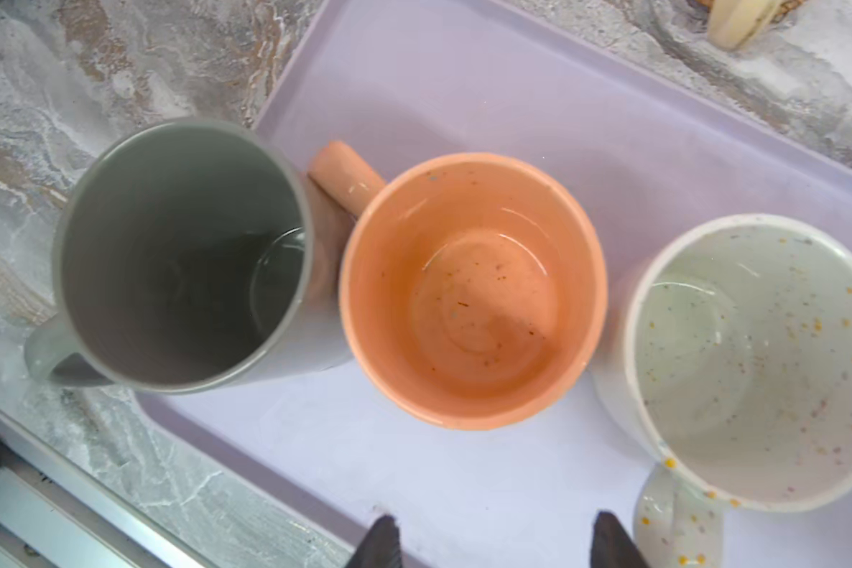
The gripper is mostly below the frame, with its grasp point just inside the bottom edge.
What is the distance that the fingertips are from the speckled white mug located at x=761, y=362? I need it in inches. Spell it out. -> Seven inches.
